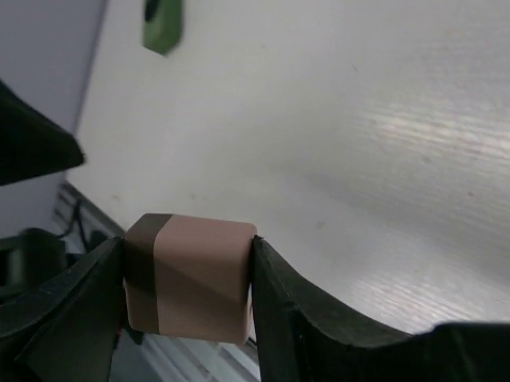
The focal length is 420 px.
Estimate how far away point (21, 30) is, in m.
0.657
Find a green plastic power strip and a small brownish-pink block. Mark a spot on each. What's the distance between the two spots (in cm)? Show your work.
Green plastic power strip: pixel (163, 5), depth: about 48.5 cm
Small brownish-pink block: pixel (187, 264), depth: about 13.9 cm
Offset in the image plane: about 24.8 cm
Depth offset = 48.5 - 13.9 = 34.6 cm
Total distance = sqrt(offset in the image plane^2 + depth offset^2) = sqrt(24.8^2 + 34.6^2) = 42.6 cm
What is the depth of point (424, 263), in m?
0.242
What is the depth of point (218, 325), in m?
0.146
